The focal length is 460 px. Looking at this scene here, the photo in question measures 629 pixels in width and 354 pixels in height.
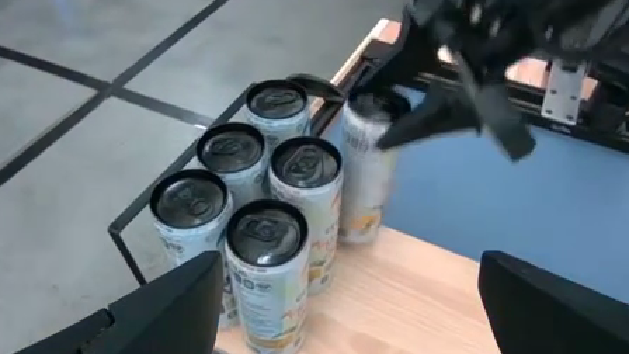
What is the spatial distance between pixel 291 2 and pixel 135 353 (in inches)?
119.57

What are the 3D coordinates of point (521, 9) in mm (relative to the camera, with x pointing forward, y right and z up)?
(296, 133, 108)

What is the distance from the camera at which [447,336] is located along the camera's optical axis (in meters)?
0.42

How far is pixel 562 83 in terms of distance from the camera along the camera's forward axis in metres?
0.66

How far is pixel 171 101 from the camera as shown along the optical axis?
2.12 m

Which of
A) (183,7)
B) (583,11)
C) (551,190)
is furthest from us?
(183,7)

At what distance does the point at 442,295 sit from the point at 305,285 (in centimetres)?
18.7

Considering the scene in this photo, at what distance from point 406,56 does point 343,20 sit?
8.141 ft

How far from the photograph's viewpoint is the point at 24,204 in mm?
1657

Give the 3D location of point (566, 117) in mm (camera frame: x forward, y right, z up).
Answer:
(668, 368, 87)

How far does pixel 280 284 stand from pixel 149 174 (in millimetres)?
1613

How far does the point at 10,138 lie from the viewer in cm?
190.7

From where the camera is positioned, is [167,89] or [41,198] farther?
[167,89]

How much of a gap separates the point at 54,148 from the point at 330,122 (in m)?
1.61

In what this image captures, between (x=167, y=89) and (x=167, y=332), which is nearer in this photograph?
(x=167, y=332)

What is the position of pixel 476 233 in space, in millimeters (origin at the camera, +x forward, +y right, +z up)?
(570, 203, -72)

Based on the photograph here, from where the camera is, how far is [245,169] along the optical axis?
353mm

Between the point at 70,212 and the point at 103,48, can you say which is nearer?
the point at 70,212

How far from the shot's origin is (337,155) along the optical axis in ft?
1.17

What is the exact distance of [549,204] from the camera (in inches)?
23.99

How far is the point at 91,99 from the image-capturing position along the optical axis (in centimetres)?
211.6

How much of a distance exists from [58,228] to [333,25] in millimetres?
1836

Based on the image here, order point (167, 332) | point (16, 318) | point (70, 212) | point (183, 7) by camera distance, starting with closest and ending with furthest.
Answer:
point (167, 332), point (16, 318), point (70, 212), point (183, 7)
